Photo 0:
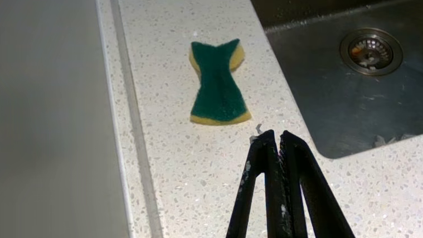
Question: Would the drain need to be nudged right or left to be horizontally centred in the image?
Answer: left

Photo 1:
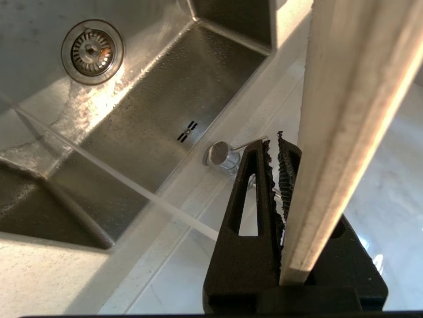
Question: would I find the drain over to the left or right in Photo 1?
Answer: left

